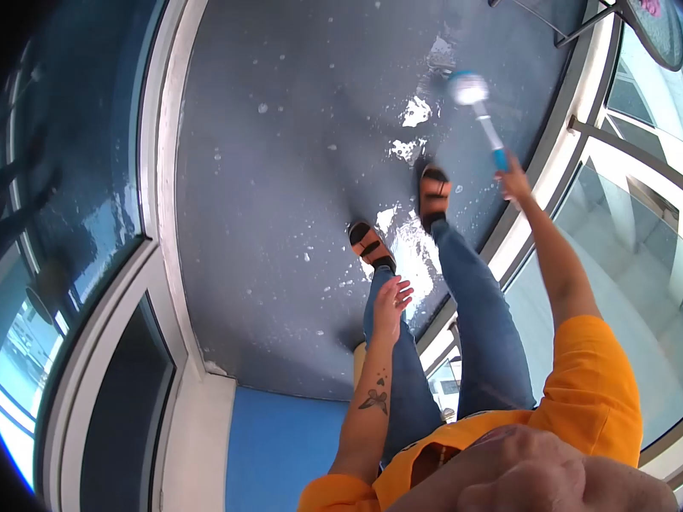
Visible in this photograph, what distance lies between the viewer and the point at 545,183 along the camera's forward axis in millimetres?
634

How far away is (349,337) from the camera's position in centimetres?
125.7

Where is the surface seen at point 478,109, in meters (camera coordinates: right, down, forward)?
(0.325, -0.363, 0.502)

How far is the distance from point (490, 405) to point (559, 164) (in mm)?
746

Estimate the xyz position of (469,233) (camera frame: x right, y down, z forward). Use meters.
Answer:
(0.476, -0.086, 0.894)

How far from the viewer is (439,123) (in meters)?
0.681

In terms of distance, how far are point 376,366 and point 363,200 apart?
1.785ft

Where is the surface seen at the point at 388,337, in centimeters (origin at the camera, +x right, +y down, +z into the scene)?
(8.6, 15.2, 46.5)

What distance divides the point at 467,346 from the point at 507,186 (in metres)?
0.330

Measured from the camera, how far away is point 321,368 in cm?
140.9

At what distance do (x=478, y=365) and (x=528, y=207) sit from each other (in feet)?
1.028

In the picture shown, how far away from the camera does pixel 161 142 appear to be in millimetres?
580

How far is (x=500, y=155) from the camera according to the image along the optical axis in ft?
1.552

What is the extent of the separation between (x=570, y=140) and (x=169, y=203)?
137.6cm

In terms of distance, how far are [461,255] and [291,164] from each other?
0.539 metres

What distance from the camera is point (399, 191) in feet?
2.669

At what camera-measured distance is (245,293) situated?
105.2cm

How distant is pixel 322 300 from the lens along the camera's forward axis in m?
1.083
